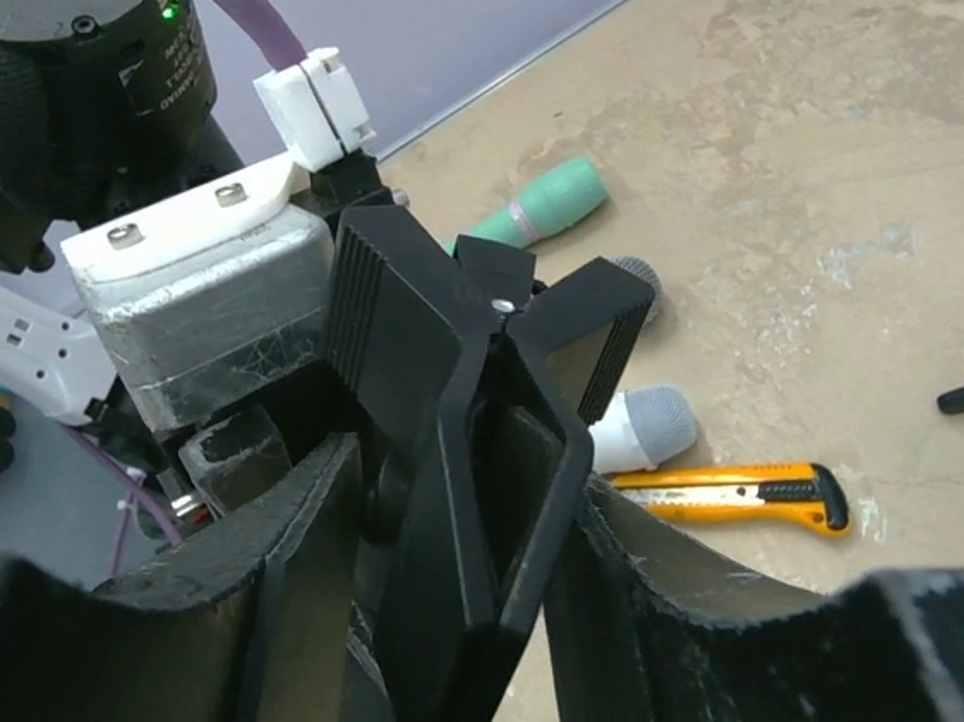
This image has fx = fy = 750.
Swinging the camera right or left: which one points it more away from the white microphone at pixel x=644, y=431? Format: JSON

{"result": "left"}

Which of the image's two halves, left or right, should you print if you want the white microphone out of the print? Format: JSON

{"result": "left"}

